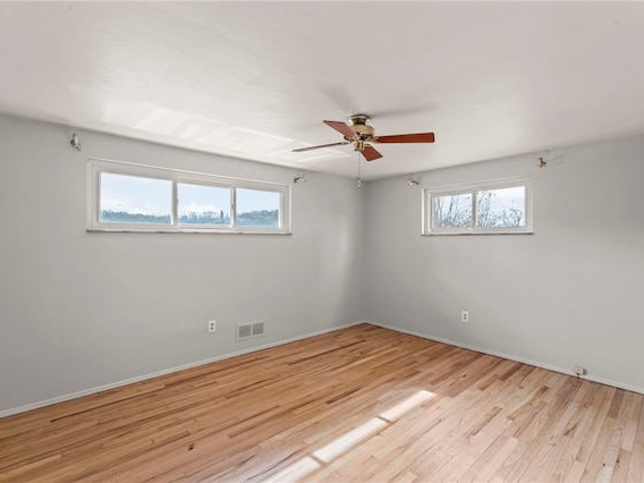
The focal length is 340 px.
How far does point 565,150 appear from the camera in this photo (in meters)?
3.39

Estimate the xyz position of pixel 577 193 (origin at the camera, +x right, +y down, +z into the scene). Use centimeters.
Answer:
(255, -48, 332)

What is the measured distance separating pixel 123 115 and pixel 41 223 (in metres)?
1.13

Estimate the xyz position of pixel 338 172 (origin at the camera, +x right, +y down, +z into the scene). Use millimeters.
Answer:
(241, -984, 4871)

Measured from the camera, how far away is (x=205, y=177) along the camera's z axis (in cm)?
381

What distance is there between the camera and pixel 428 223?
4.73m

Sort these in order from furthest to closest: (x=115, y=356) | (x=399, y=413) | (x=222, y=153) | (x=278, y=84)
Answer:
(x=222, y=153) > (x=115, y=356) > (x=399, y=413) > (x=278, y=84)

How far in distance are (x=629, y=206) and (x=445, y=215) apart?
1.93 m

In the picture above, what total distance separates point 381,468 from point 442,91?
7.78 ft

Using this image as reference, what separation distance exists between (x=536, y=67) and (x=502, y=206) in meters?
2.43

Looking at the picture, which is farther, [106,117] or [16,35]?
[106,117]

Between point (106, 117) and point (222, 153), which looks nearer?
point (106, 117)

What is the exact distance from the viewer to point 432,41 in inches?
64.0

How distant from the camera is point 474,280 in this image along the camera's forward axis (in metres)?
4.15

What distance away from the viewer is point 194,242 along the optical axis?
367cm

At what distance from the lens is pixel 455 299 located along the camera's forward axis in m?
4.33

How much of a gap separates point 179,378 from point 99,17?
3.01 m

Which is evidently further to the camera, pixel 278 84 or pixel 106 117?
pixel 106 117

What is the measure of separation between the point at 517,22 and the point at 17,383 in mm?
4039

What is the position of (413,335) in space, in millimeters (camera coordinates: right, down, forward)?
(1302, 1331, 4798)

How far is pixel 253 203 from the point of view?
4241 millimetres

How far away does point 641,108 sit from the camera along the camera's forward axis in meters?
2.39

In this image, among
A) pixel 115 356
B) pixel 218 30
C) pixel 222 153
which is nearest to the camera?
pixel 218 30
